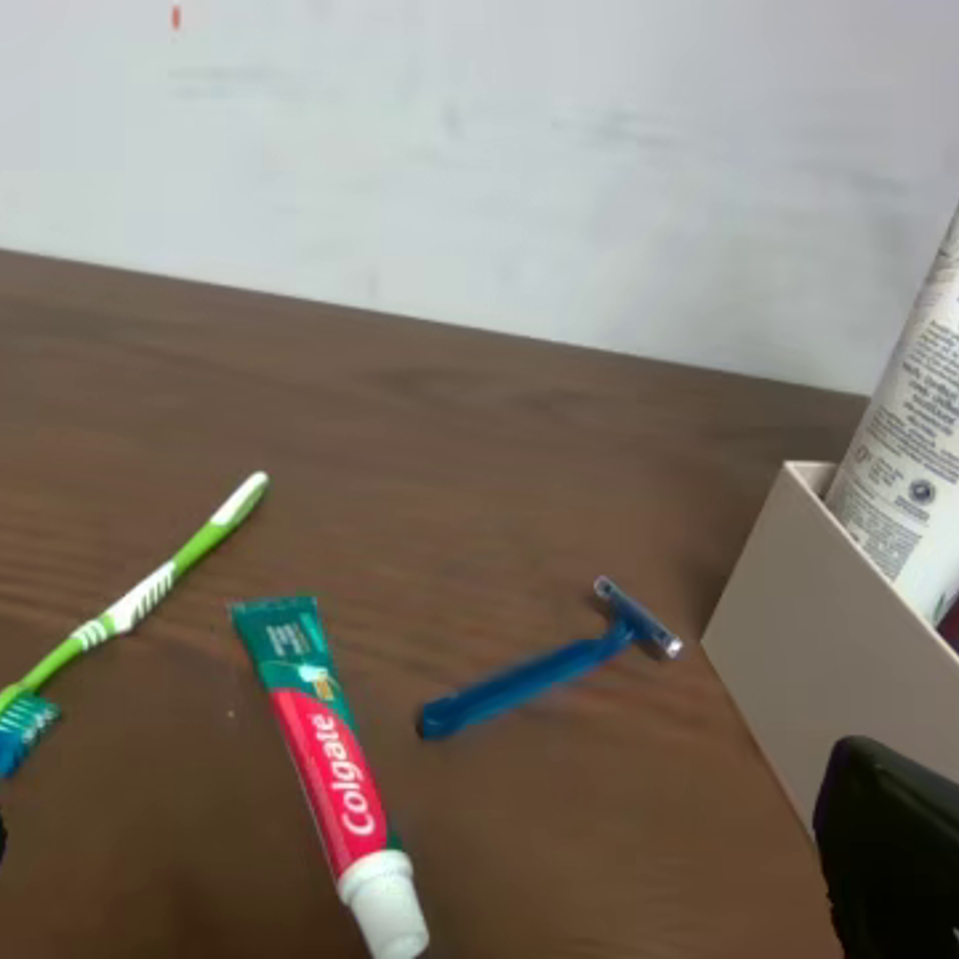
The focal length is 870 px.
Query: After a vertical cut through the gripper's center, which piece, left or right, should I keep to hold on to the toothpaste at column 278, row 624?
Result: Left.
Query: If the gripper needs to reach the toothpaste, does it go left or right from the camera's viewpoint?
Result: Left.
